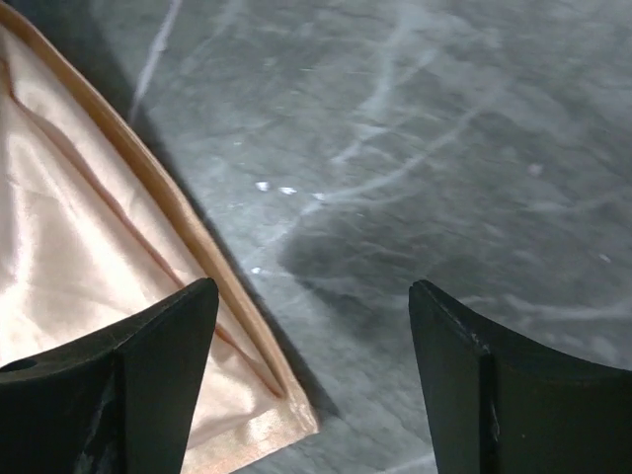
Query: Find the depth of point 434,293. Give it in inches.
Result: 4.8 inches
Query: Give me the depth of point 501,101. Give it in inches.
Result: 5.2 inches
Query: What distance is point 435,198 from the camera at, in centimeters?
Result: 14.6 centimeters
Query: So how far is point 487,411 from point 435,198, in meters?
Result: 0.084 meters
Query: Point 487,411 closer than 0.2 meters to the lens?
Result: Yes
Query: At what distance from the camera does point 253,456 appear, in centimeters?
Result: 19.7 centimeters
